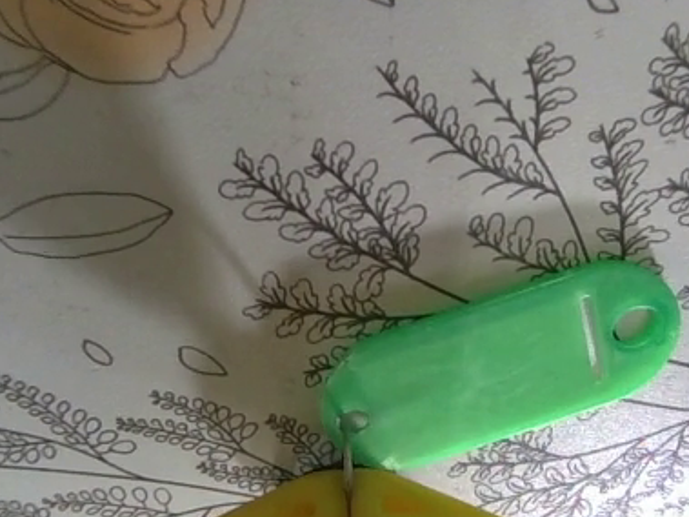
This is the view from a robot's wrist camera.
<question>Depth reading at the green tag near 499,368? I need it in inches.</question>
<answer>It's roughly 3.6 inches from the lens.</answer>
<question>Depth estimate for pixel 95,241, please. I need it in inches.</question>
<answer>3.3 inches from the camera.</answer>
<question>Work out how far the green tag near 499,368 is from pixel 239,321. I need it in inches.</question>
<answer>Around 1.3 inches.</answer>
